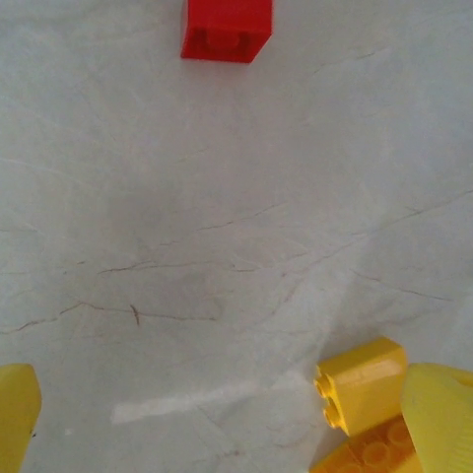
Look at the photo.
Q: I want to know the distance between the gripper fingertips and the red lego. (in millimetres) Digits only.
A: 120
